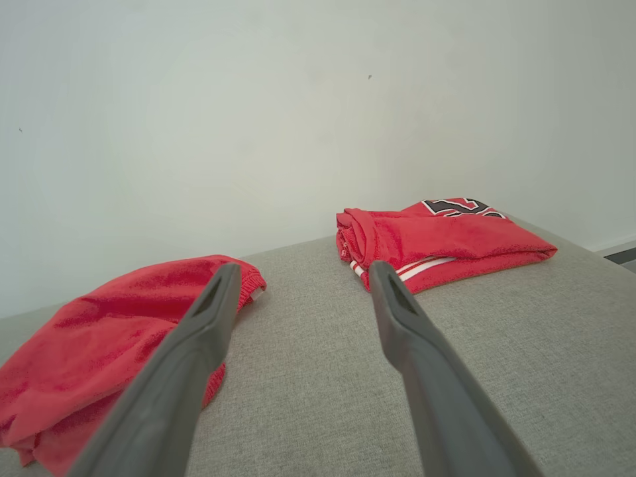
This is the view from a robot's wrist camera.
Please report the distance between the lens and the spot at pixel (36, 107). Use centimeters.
49.8 cm.
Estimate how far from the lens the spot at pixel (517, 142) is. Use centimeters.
Roughly 62.7 cm from the viewpoint.
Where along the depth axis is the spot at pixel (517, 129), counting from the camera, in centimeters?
It's roughly 61.8 cm from the lens.
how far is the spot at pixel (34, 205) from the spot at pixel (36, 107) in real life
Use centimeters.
Roughly 16.1 cm in a straight line.
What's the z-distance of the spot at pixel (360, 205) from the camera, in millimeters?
The camera is 628 mm from the spot at pixel (360, 205).
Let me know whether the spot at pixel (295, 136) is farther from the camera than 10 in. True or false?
True
